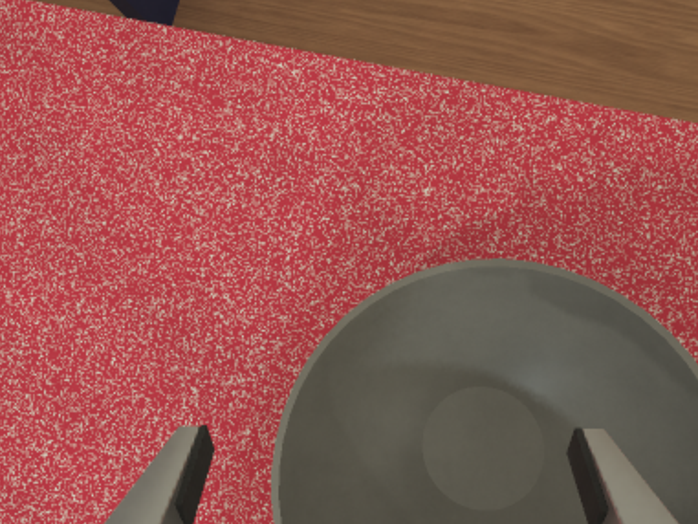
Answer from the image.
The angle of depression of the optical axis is 78°.
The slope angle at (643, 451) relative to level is 50°.
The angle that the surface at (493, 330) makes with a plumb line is 46°.
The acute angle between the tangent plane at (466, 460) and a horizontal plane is 0°.
